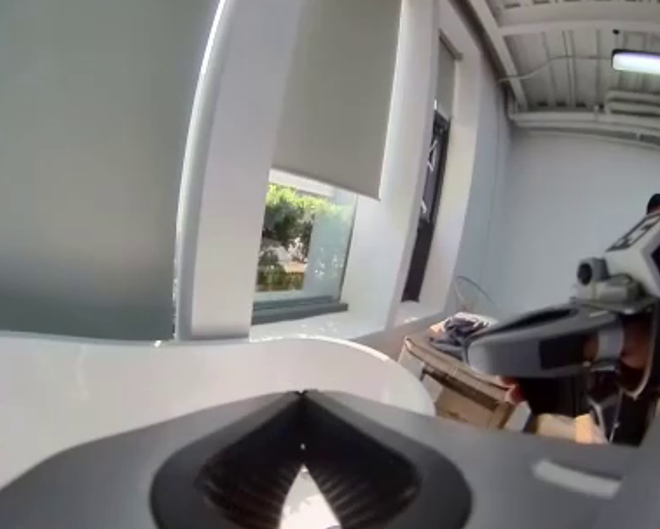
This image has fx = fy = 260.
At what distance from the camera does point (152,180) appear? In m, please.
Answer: 0.66 m.
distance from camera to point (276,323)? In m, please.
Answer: 1.21 m.
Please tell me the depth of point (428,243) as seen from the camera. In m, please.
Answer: 2.09 m.
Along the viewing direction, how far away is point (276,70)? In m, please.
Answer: 0.69 m.
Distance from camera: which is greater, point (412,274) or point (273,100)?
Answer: Point (412,274).
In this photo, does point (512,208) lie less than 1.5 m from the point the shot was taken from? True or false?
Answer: False.
